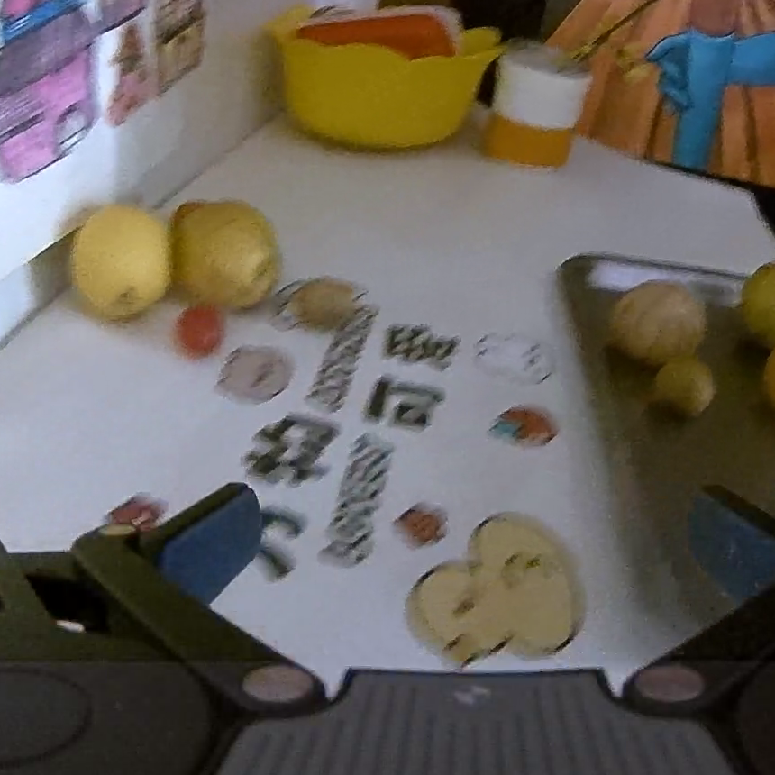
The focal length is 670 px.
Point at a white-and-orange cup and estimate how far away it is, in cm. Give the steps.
Location: (540, 95)
Edges: (494, 96), (580, 114)
Span in the image = √((580 - 494)² + (114 - 96)²) = 88 px
Real span ≈ 7.8 cm
Distance = focal length · real span / span in the image = 670 · 7.8 / 88 = 59.4 cm
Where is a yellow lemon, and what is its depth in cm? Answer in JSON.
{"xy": [119, 250], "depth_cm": 29.2}
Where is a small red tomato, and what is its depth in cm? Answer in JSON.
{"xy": [199, 326], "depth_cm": 29.9}
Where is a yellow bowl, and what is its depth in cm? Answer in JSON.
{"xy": [355, 95], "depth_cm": 50.3}
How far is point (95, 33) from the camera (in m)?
0.28
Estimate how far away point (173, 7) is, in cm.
35.5
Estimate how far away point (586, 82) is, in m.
0.55
